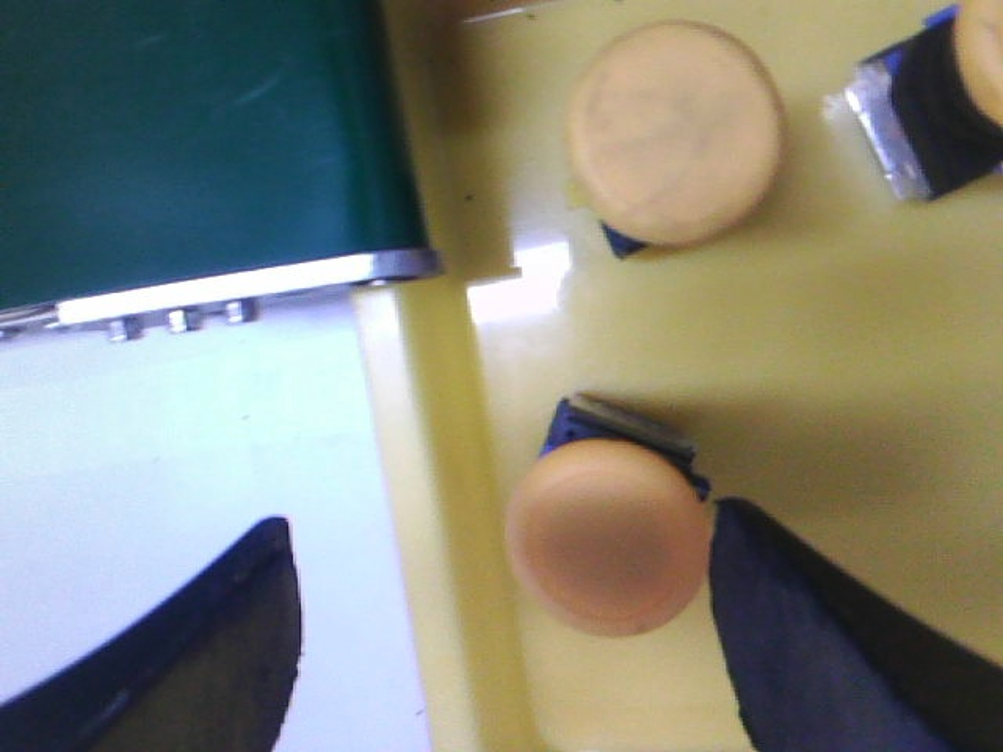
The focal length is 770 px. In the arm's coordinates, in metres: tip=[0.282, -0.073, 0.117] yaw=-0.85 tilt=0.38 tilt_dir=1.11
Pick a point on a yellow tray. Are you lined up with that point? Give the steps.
Yellow tray: at (815, 378)
Spot straight below the gripper: (537, 525)
Error right in the image ≈ 0.068 m
Error up in the image ≈ 0.023 m
Image right, in the arm's axes = (cos(yaw), sin(yaw)) = (cos(-0.85), sin(-0.85)) = (0.660, -0.751)
Image up, in the arm's axes = (-sin(yaw), cos(yaw)) = (0.751, 0.660)
Move = error right · image right + error up · image up = 0.068 · (0.660, -0.751) + 0.023 · (0.751, 0.660) = (0.062, -0.036) m
Goal = tip + move = (0.282, -0.073) + (0.062, -0.036) = (0.344, -0.109) m
Length of the move = √(0.062² + (-0.036)²) = 0.072 m
Lined up (within 0.02 m)? 0.072 ≥ 0.02, so no
